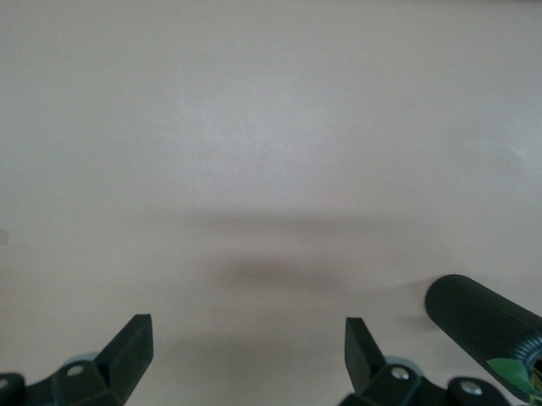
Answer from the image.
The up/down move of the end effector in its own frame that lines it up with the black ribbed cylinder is 12.1 centimetres down.
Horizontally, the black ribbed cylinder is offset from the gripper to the right.
